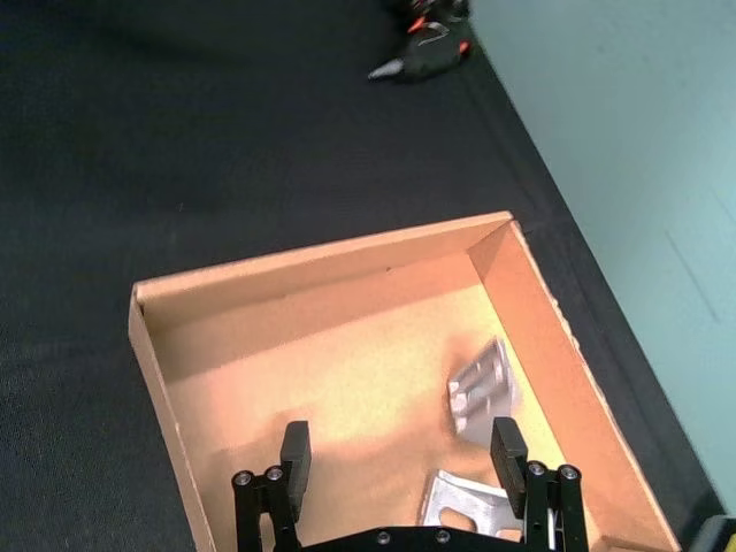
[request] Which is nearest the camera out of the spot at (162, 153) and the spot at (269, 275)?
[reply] The spot at (269, 275).
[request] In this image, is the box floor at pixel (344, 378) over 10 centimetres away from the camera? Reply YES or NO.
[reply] YES.
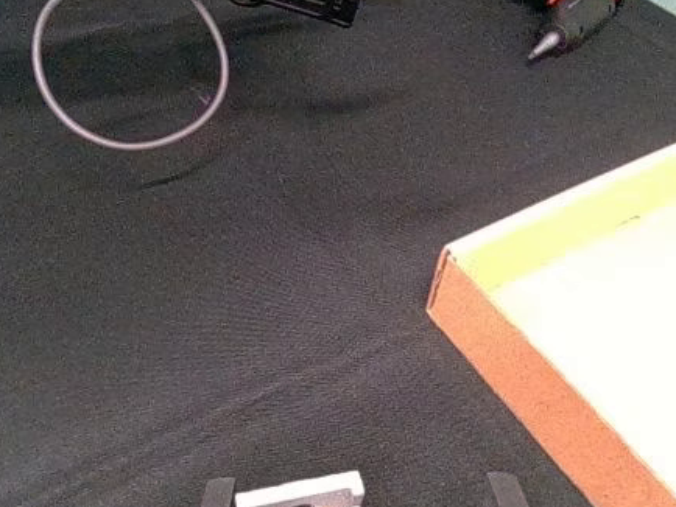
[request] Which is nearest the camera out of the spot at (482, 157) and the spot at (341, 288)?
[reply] The spot at (341, 288).
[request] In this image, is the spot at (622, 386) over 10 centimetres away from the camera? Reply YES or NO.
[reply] YES.
